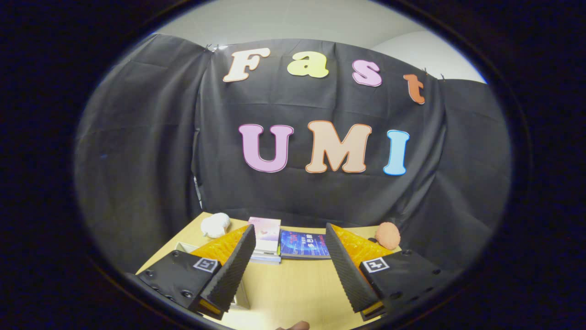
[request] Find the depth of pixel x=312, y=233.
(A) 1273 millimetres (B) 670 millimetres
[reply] B
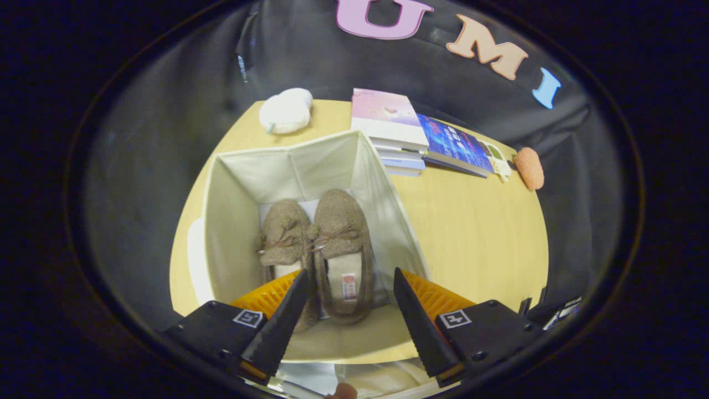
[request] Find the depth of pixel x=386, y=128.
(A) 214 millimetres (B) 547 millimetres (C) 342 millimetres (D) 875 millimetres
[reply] C
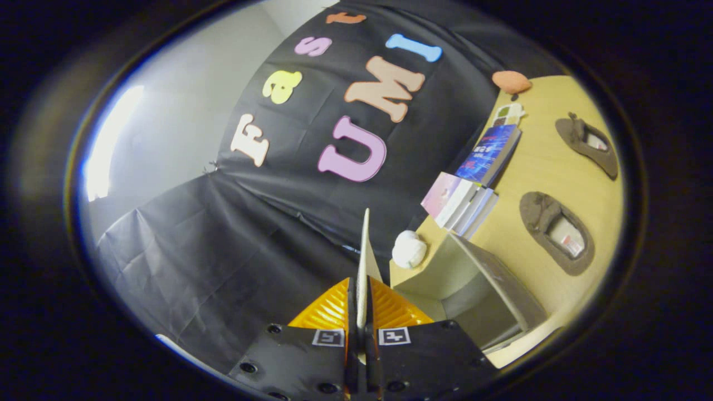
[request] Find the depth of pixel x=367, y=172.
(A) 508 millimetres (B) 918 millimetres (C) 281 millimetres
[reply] B
